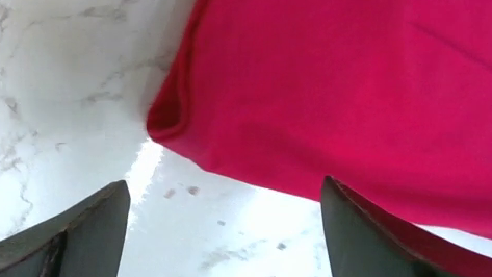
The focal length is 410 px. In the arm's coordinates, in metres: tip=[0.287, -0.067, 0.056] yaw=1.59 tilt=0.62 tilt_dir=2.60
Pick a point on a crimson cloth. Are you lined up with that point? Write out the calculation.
Crimson cloth: at (368, 44)
Spot straight below the gripper: (194, 155)
Gap right in the picture ≈ 0.091 m
Gap up in the picture ≈ 0.043 m
Picture right, in the arm's axes = (cos(yaw), sin(yaw)) = (cos(1.59), sin(1.59)) = (-0.019, 1.000)
Picture up, in the arm's axes = (-sin(yaw), cos(yaw)) = (-1.000, -0.019)
Move = gap right * picture right + gap up * picture up = 0.091 * (-0.019, 1.000) + 0.043 * (-1.000, -0.019) = (-0.045, 0.090) m
Target = tip + move = (0.287, -0.067) + (-0.045, 0.090) = (0.242, 0.023) m
Distance to move = sqrt((-0.045)^2 + 0.090^2) = 0.101 m
Lined up (within 0.02 m)? 0.101 >= 0.02, so no
